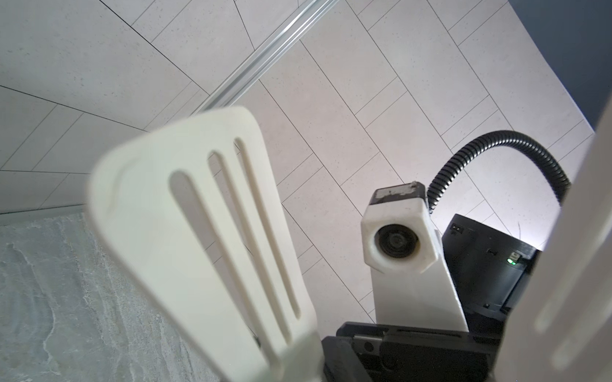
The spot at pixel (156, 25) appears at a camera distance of 32.6 cm.
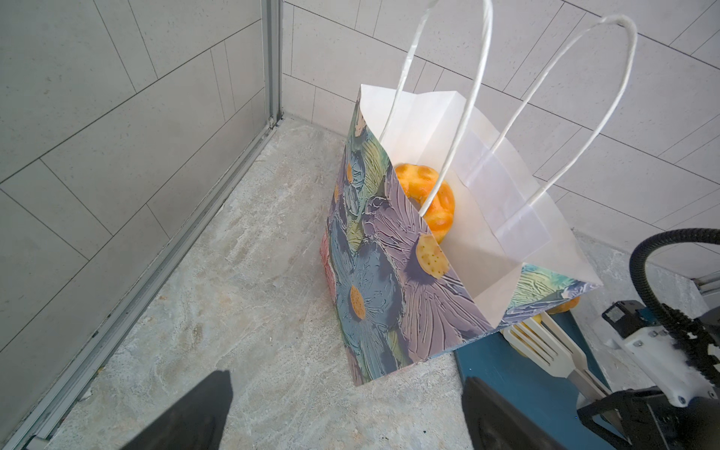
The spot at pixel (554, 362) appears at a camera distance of 34.7 cm.
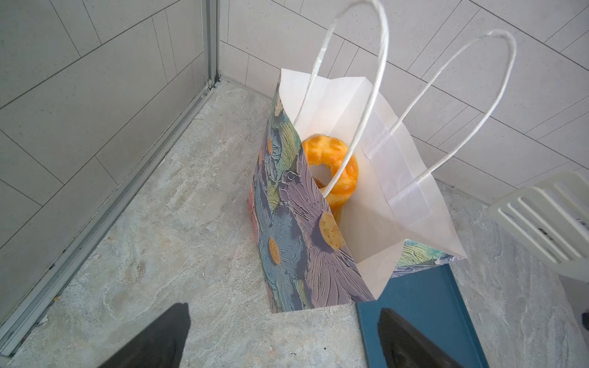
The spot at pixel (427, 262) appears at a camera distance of 17.9 cm.
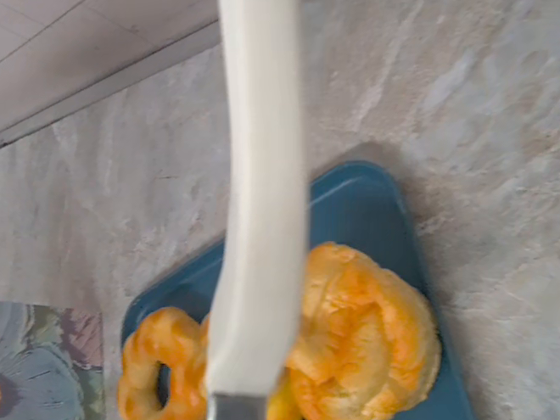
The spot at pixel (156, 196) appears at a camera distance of 49.4 cm.
